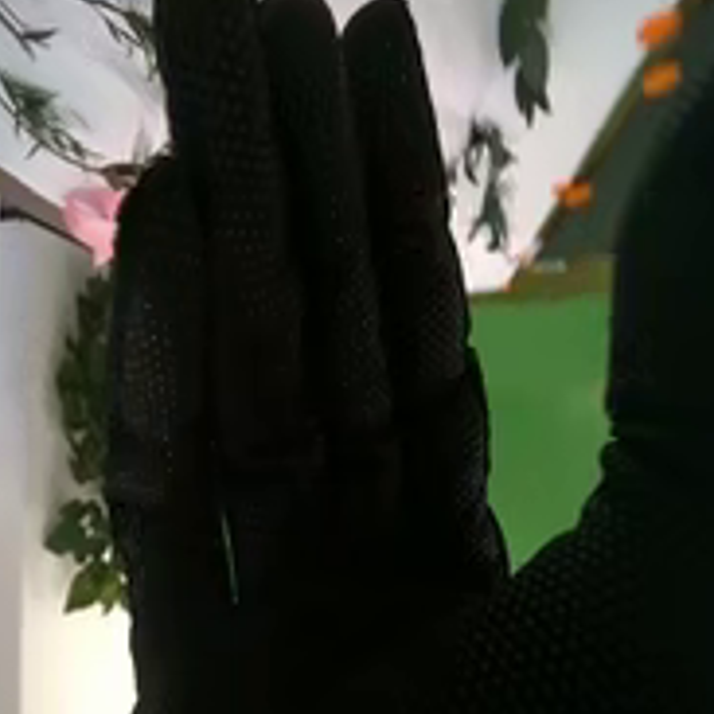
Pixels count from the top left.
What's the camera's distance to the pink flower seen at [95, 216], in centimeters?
25.6
